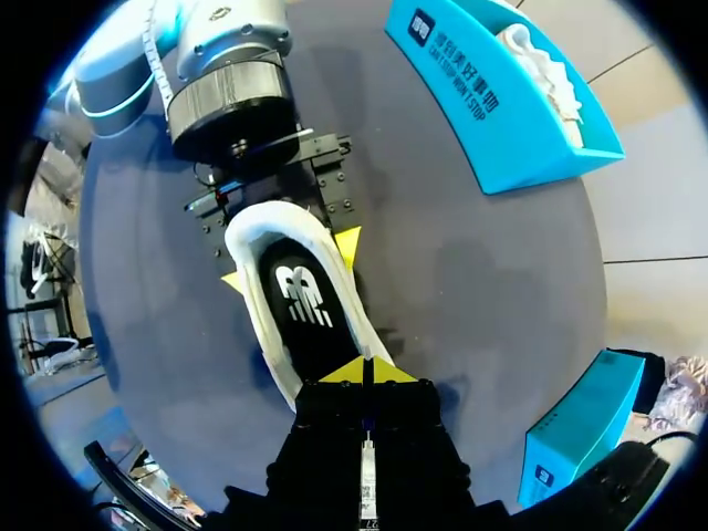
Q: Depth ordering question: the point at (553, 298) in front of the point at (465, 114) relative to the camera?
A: No.
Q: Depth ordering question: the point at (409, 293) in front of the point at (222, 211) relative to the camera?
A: No.
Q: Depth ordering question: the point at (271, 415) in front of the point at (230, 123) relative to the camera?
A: No.
